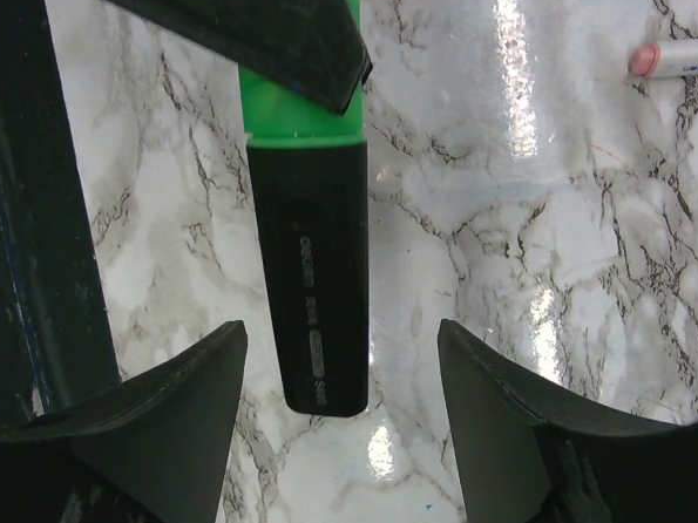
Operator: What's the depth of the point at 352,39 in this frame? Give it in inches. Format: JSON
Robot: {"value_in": 3.3}
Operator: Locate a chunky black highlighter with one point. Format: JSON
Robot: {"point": [307, 280]}
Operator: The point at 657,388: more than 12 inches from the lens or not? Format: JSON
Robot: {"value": false}
